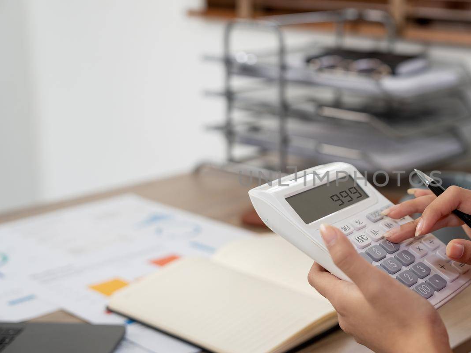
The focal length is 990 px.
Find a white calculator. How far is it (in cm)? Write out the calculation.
Pixel: (358, 224)
Opposite edges: (263, 184), (469, 284)
Size in the image = √((469 − 263)² + (284 − 184)²) = 229 px
Real size ≈ 17.4 cm
Depth = focal length × real size / size in the image = 990 × 17.4 / 229 = 75.2 cm
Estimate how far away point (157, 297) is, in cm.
85.0
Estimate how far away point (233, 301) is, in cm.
83.9
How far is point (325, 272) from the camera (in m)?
0.727
